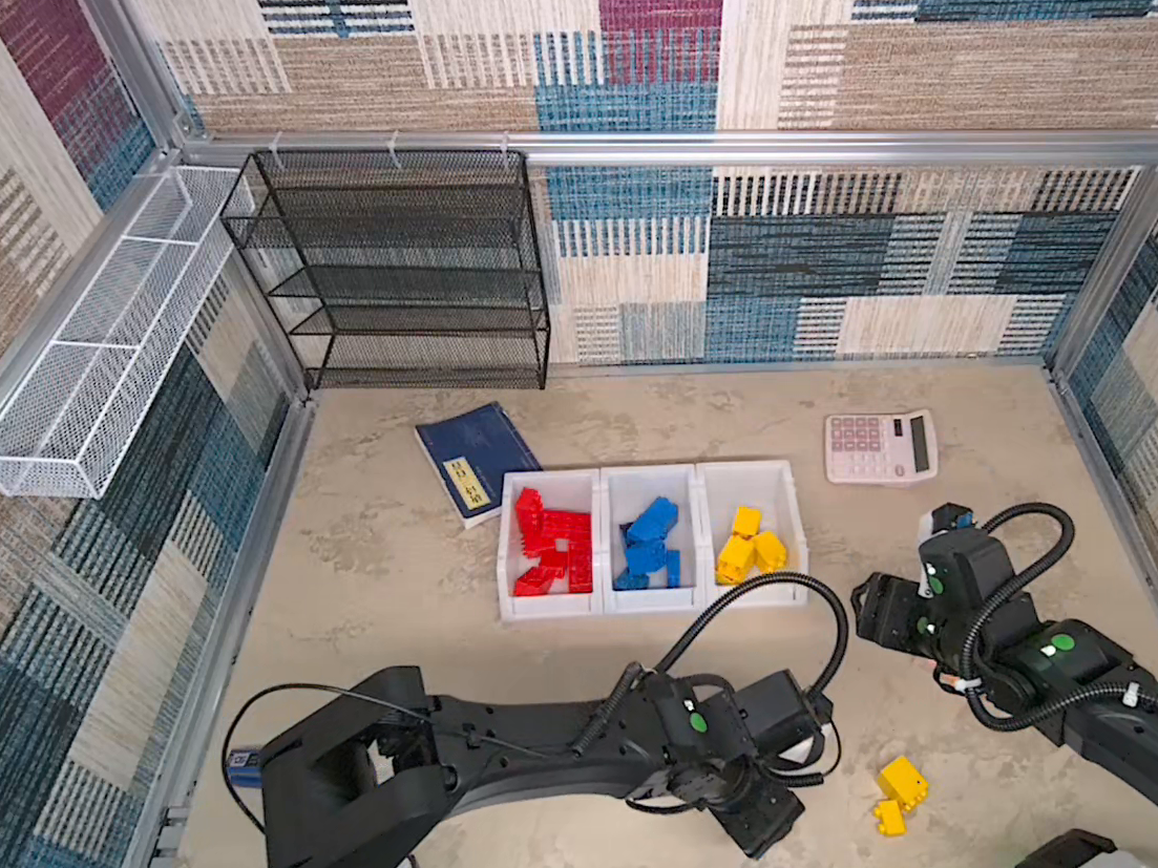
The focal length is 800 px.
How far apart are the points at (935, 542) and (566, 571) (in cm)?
47.1
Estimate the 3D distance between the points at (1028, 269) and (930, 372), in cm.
19.8
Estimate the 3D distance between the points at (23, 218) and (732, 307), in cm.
82.8
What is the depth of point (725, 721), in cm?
63.5
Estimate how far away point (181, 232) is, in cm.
90.9
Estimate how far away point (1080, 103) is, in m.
0.946
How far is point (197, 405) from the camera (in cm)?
100.2
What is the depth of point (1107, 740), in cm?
53.9
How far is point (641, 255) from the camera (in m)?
1.117
